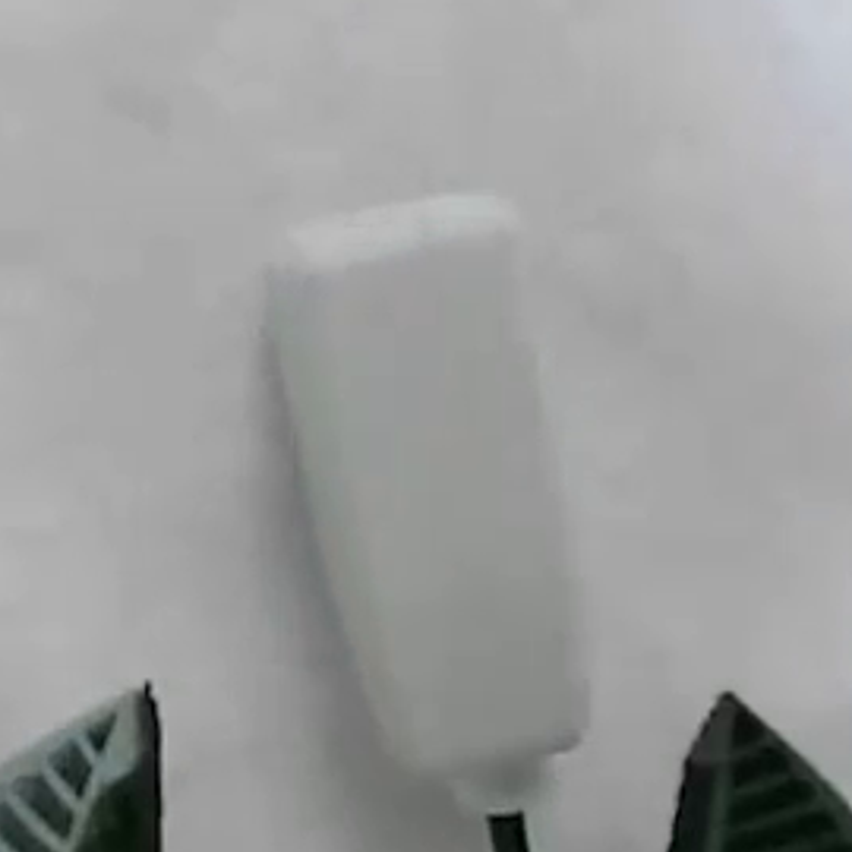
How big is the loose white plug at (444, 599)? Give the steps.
Real size ≈ 6.7 cm
Edge pixels: (380, 209), (480, 813)
Size in pixels = √((480 − 380)² + (813 − 209)²) = 612 px
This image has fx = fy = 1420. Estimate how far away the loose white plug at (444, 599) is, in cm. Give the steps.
Distance from the camera = focal length × real size / size in pixels = 1420 × 6.7 / 612 = 15.5 cm
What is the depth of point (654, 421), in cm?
15.6
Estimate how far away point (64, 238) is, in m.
0.16
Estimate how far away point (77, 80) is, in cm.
16.0
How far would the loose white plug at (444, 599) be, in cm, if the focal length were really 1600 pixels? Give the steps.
Distance from the camera = focal length × real size / size in pixels = 1600 × 6.7 / 612 = 17.5 cm
